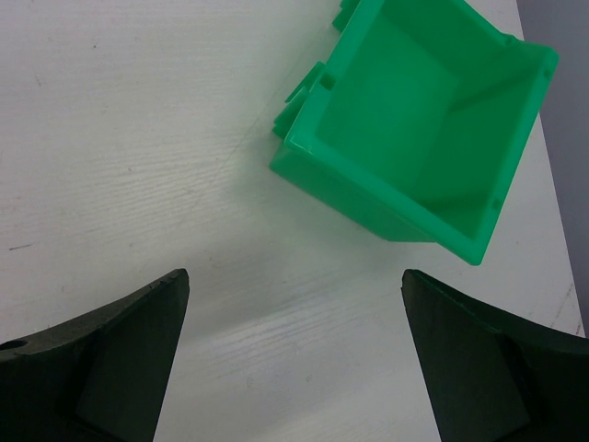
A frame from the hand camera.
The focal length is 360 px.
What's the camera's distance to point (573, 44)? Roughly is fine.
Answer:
I'd say 13 inches.
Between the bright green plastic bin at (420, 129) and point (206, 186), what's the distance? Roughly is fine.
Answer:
Somewhere around 6 inches.
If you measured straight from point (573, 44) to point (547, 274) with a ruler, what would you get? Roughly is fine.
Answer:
I get 8 inches.
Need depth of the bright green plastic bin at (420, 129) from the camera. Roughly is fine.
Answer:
Looks like 10 inches.
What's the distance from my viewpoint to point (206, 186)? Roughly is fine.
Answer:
Approximately 8 inches.
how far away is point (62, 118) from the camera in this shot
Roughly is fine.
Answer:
7 inches or so.
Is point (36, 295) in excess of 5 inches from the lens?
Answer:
Yes.
